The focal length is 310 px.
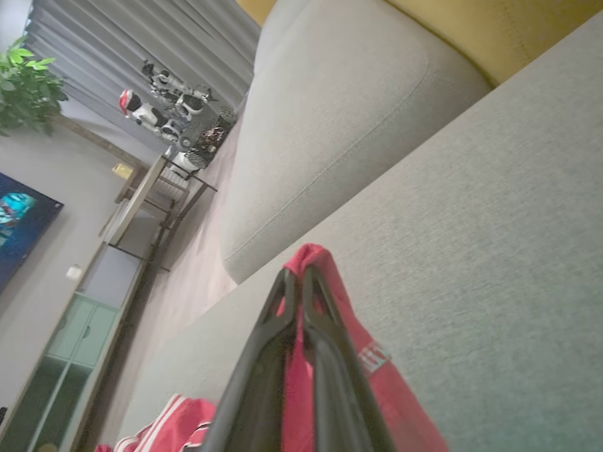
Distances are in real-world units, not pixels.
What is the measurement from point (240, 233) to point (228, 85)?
3341mm

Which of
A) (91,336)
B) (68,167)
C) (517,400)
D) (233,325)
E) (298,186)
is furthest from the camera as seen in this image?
(68,167)

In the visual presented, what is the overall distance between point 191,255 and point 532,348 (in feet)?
6.941

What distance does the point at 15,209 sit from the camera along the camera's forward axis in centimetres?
229.0

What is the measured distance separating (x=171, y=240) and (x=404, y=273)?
2.852 metres

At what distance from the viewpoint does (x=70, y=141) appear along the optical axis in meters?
3.074

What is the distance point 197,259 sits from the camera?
1.904 m

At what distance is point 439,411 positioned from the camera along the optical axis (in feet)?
0.491

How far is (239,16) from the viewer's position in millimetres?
3097

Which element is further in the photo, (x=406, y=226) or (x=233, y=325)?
(x=233, y=325)

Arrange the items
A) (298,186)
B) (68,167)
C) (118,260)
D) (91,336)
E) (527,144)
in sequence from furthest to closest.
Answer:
(68,167) → (118,260) → (91,336) → (298,186) → (527,144)

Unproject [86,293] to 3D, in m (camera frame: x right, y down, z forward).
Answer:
(-1.478, 0.464, 2.064)

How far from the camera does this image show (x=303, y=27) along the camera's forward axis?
1.054m

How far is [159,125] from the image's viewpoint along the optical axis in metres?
3.378

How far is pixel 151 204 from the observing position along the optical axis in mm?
2948

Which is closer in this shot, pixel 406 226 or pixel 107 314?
pixel 406 226

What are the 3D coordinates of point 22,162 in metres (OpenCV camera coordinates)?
(-2.395, -0.546, 2.605)

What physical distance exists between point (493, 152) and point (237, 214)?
1.640ft

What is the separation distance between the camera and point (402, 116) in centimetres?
44.2

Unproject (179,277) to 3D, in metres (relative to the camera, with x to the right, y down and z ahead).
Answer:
(-0.807, 0.341, 2.027)

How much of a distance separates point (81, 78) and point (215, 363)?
13.832 ft

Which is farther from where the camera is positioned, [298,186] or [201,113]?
[201,113]

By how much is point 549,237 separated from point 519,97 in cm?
13.2
